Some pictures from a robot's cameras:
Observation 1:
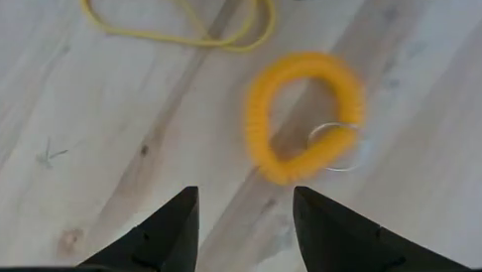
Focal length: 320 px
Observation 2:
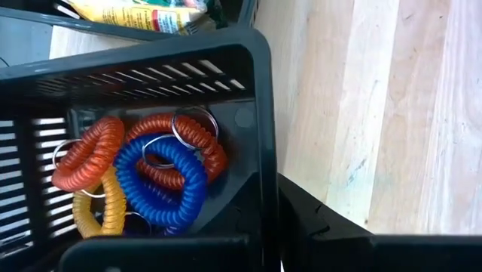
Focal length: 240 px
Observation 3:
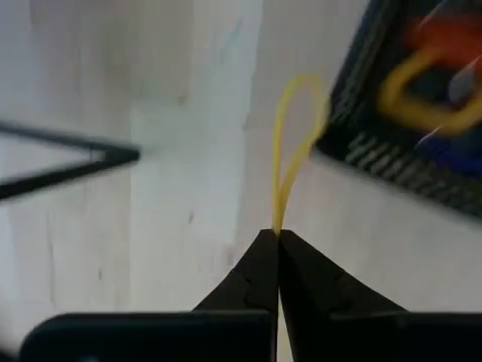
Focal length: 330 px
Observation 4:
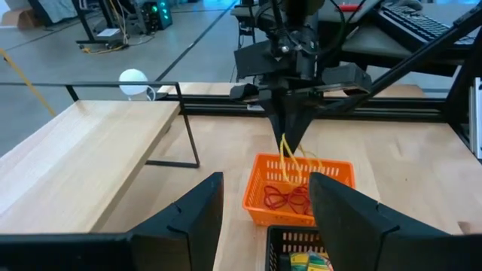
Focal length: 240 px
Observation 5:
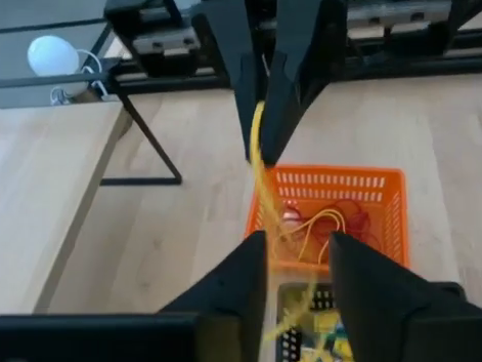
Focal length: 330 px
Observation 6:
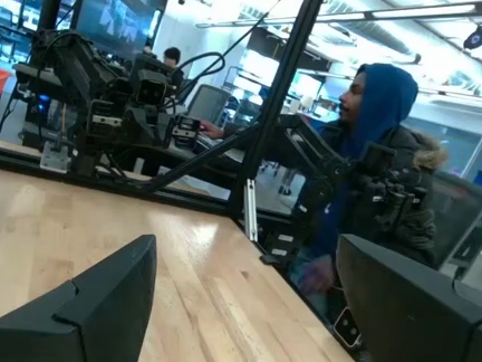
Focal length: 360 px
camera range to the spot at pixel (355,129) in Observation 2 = 27.1 cm.
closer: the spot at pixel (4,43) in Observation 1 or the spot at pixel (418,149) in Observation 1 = The spot at pixel (4,43) in Observation 1.
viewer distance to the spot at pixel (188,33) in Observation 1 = 13.0 cm.
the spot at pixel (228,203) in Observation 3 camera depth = 24.2 cm.
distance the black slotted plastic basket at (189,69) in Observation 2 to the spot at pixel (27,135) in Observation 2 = 17.9 cm.
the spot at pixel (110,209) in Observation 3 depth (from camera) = 27.9 cm.
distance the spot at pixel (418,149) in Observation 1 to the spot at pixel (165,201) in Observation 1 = 11.6 cm.
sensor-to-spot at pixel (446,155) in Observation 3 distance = 18.5 cm.
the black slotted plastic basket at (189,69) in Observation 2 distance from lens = 10.8 cm.
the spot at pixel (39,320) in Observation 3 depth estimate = 35.8 cm.
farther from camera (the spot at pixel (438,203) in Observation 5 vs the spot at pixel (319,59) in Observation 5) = The spot at pixel (438,203) in Observation 5.
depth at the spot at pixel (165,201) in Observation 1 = 14.4 cm.
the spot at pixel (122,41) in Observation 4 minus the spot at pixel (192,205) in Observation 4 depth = 389.7 cm.
